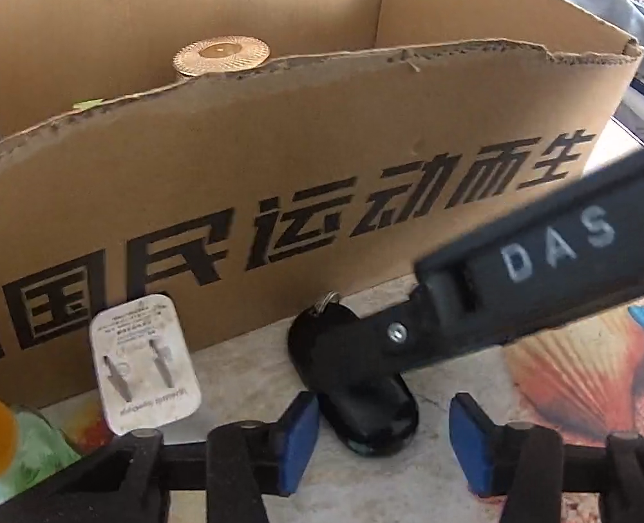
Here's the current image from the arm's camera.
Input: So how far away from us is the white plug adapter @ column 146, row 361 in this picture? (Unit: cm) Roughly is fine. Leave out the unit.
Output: 13
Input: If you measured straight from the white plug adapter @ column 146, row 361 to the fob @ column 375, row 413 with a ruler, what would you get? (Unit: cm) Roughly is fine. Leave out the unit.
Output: 8
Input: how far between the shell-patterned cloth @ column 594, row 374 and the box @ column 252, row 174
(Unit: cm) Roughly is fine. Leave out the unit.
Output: 16
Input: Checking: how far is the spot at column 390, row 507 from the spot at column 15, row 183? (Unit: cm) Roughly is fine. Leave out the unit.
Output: 15
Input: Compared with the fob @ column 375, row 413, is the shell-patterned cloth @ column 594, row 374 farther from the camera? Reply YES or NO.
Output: YES.
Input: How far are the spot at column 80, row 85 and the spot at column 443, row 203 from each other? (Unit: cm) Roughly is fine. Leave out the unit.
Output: 25
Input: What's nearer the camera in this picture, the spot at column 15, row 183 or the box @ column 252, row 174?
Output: spot at column 15, row 183
